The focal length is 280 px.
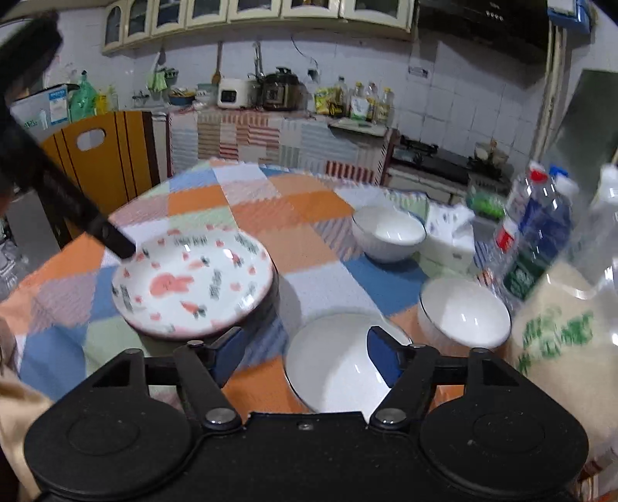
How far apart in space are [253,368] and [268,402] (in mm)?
43

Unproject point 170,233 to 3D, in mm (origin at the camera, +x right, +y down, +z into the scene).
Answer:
(-193, -50, 380)

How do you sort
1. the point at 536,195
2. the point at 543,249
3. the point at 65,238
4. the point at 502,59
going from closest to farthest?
the point at 543,249, the point at 536,195, the point at 65,238, the point at 502,59

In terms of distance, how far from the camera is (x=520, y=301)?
0.298 metres

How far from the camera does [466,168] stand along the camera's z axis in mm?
1269

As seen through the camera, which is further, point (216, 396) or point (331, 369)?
point (331, 369)

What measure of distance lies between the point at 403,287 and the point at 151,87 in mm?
2363

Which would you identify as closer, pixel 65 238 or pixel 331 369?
pixel 331 369

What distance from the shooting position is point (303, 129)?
4.420 feet

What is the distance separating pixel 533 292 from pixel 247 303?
312mm

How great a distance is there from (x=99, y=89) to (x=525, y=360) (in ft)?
9.651

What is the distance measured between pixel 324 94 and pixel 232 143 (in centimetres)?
65.5

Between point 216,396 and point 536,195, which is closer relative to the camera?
point 216,396

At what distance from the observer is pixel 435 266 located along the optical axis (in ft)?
1.485

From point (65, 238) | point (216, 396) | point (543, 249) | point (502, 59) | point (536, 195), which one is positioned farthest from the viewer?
point (502, 59)

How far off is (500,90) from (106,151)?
1.966 m

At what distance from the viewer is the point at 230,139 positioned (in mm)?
1493

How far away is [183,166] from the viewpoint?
1684 millimetres

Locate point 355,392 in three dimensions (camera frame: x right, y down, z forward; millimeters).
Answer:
(49, 119, 257)

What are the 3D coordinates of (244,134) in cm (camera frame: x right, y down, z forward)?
(-33.6, -74.5, 145.5)

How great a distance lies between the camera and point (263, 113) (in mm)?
1445

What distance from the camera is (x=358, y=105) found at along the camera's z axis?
4.872 ft

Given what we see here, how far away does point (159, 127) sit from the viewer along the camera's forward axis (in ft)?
5.150
